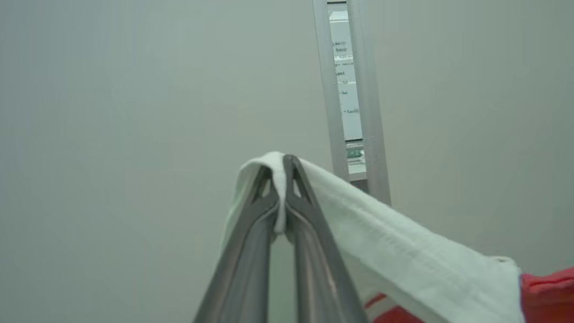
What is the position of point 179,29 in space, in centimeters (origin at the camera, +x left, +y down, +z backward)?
(19.6, -24.1, -45.9)

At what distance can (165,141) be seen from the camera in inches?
18.03

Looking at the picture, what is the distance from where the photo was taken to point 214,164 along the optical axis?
471 millimetres

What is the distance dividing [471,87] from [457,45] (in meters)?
0.092

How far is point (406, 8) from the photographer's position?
53.0cm

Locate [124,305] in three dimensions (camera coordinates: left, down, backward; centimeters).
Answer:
(28.5, 25.4, -45.1)

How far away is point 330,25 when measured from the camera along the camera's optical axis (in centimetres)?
50.5

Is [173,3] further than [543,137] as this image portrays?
No

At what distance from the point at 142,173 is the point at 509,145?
2.399ft

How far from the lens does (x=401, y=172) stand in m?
0.527

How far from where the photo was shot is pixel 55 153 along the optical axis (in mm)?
430

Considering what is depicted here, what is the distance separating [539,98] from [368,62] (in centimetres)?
40.0

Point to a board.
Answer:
[346, 71]

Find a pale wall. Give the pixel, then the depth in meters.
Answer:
[87,124], 0.438 meters

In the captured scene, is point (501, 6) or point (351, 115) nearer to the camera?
point (351, 115)

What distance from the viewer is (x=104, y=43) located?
1.444 ft

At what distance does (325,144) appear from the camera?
1.643ft

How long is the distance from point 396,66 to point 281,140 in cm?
27.6
